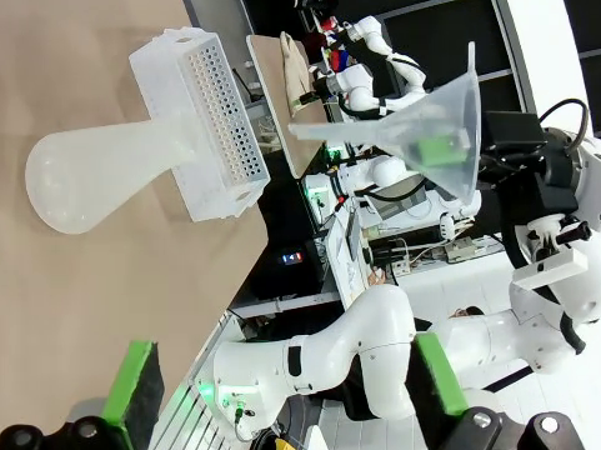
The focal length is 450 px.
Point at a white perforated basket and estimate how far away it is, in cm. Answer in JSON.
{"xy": [168, 64], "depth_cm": 58.2}
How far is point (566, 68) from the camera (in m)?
3.525
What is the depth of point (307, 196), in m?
1.855
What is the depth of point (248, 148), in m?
0.823
